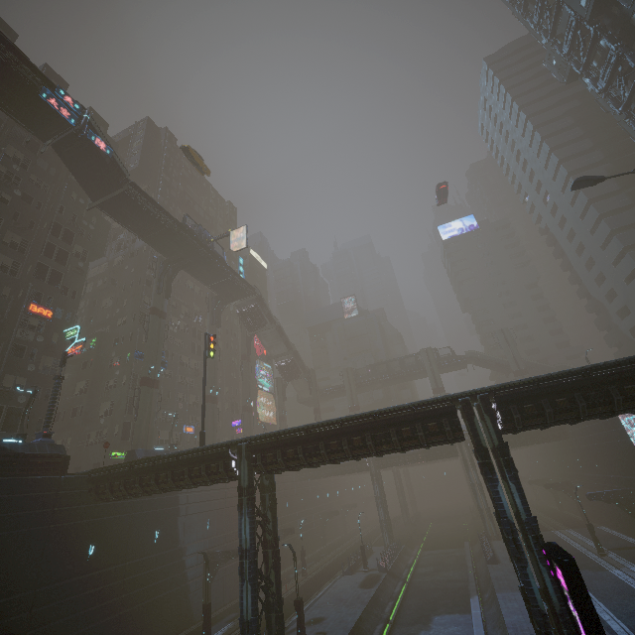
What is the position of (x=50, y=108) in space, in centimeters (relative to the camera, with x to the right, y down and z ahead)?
(-2350, -1836, 2791)

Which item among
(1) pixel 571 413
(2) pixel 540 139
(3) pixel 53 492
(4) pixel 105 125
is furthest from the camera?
(2) pixel 540 139

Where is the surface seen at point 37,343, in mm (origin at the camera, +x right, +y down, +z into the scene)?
(-27478, 2578, 31125)

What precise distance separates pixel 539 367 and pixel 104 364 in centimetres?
6898

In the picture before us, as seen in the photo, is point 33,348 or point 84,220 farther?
point 84,220

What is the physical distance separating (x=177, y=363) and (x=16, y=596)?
110 feet

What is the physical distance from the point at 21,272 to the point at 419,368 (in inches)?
2414

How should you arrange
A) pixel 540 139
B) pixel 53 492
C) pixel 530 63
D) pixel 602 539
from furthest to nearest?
1. pixel 530 63
2. pixel 540 139
3. pixel 602 539
4. pixel 53 492

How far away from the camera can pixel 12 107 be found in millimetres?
27469

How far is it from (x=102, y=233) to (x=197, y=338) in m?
21.6

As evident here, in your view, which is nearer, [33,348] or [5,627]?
[5,627]

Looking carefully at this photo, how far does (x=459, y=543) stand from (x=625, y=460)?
2724 cm

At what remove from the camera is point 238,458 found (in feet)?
64.7

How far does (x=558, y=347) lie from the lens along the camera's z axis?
67812 mm

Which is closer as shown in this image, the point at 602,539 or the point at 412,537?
the point at 602,539

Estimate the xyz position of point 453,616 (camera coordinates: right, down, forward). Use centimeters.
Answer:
(1047, 2297, 2438)

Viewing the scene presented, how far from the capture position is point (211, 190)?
253ft

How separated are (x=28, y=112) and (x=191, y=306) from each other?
35595mm

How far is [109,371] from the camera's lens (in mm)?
41094

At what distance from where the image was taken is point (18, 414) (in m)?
28.2

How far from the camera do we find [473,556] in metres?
39.1

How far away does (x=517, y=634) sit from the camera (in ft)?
60.4

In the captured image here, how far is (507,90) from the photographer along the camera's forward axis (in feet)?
200
